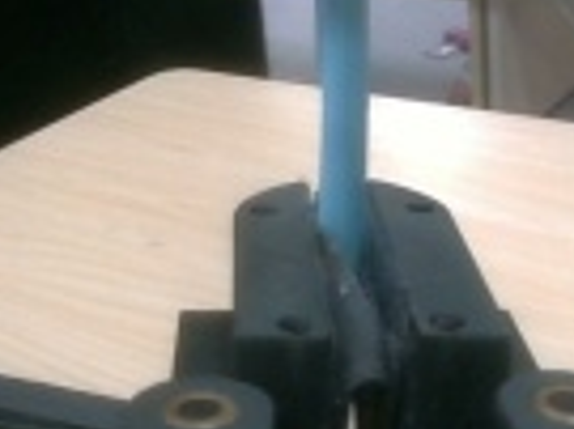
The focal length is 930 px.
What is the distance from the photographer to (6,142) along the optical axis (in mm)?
1507

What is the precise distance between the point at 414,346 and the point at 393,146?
0.445 meters

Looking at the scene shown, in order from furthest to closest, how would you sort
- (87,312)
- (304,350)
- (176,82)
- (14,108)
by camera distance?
(14,108) > (176,82) > (87,312) > (304,350)

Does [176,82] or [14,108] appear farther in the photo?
[14,108]

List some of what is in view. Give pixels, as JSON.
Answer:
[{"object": "toothbrush", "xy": [329, 142]}]

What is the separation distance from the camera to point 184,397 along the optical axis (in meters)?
0.072

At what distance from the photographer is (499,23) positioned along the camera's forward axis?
5.745 ft

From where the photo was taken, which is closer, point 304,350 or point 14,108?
point 304,350

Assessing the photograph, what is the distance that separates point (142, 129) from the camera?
0.586 m

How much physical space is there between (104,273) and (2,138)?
114.2 cm

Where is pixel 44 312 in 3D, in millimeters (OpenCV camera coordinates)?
(-109, 44, 412)

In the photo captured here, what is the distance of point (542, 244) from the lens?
410 millimetres

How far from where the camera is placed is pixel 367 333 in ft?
0.288

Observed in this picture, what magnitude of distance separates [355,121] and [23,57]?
1490mm

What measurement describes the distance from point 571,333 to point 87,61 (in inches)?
53.42

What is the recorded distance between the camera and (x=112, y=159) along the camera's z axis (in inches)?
21.72

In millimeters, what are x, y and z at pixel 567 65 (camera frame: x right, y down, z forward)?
(587, -313, 1956)

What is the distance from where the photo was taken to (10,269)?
45.1 centimetres
